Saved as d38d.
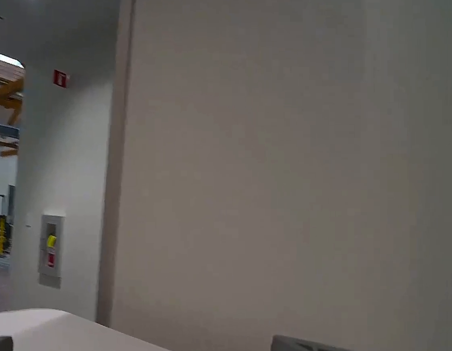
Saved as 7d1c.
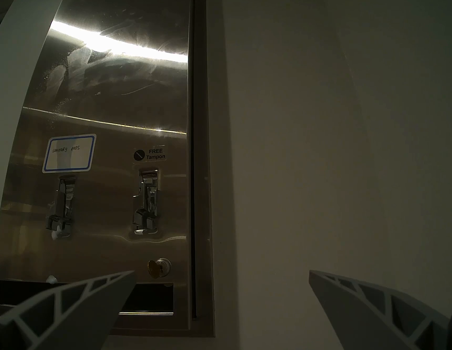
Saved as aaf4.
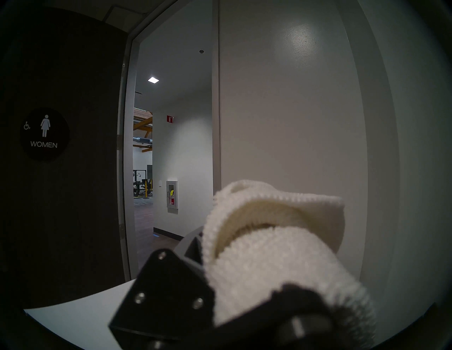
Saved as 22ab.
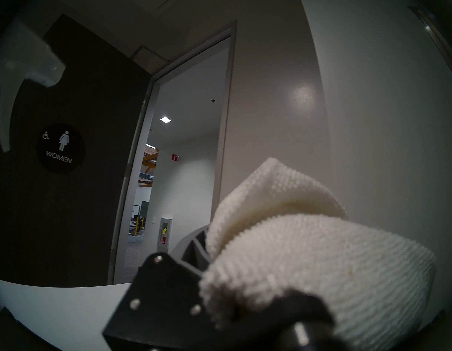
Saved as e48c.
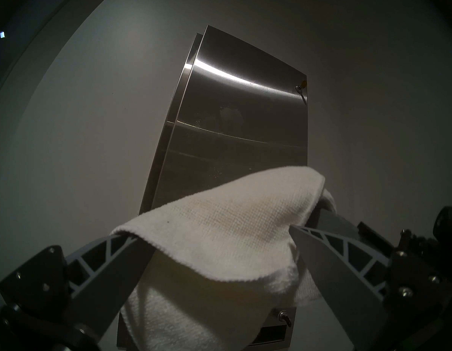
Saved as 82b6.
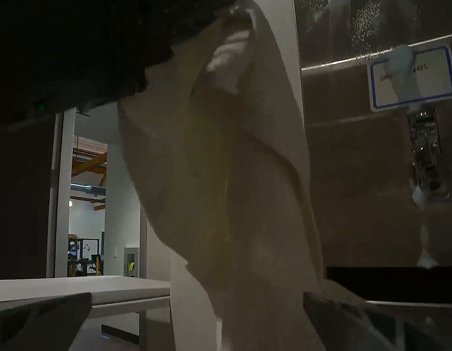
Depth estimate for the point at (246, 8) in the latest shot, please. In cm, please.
18 cm.

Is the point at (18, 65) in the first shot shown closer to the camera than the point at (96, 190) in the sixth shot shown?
Yes.

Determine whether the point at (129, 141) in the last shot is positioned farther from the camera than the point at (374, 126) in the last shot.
No.

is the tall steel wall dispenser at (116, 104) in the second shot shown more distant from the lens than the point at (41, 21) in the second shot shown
No.

